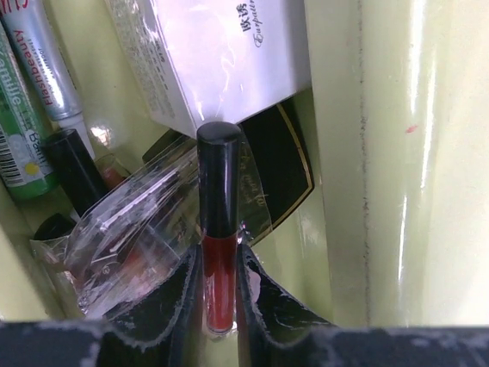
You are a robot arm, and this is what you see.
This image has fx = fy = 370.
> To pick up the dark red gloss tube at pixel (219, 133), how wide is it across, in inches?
0.5 in
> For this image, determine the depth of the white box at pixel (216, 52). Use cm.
11.0 cm
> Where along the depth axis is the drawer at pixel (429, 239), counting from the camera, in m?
0.108 m
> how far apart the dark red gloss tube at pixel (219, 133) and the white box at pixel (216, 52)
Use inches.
1.0 in
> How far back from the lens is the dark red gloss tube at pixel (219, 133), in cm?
11.1 cm
